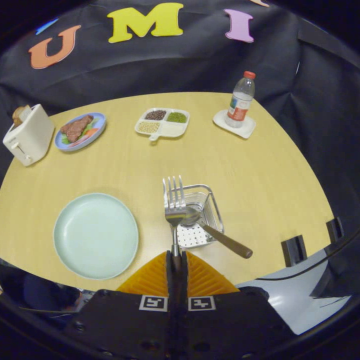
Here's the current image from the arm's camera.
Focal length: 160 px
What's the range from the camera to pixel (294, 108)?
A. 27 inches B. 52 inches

A

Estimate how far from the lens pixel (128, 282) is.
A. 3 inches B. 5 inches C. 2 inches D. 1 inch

A

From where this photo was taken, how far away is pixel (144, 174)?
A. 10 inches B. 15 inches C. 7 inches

B

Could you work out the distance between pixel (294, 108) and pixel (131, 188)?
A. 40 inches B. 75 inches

A

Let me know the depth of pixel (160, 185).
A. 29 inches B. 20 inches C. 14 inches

C

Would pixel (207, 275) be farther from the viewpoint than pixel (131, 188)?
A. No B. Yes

A

